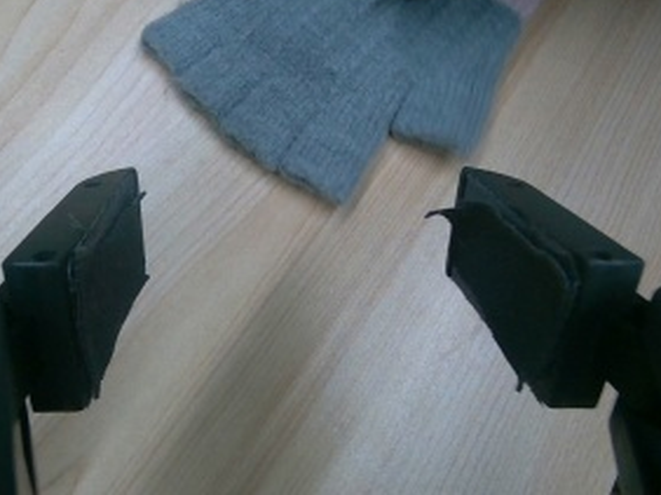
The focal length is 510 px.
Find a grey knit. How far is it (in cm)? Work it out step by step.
Pixel: (322, 64)
Endpoints: (181, 8), (484, 120)
Size in pixels = sqrt((484 - 181)^2 + (120 - 8)^2) = 323 px
Physical size: about 11.5 cm
Distance = focal length * physical size / size in pixels = 510 * 11.5 / 323 = 18.2 cm
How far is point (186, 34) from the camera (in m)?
0.18
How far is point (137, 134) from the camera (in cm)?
17.1
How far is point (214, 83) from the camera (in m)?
0.17
